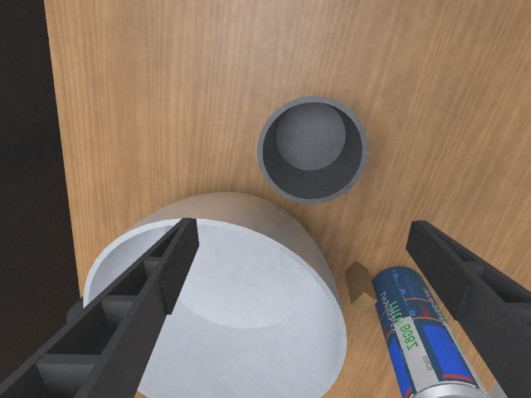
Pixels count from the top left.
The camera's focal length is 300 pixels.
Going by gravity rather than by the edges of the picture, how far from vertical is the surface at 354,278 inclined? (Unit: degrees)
0
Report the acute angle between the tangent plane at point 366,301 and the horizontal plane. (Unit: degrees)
1
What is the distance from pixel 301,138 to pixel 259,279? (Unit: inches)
6.4
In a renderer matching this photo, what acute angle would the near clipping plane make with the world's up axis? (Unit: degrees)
66
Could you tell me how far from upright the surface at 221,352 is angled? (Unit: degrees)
14
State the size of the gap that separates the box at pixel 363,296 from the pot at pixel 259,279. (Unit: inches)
0.5
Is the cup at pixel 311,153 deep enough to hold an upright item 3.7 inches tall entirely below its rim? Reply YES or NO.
NO.
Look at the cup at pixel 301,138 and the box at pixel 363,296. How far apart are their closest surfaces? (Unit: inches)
3.9
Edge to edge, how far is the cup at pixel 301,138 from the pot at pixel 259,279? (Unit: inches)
0.8
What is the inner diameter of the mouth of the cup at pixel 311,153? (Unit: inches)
2.7
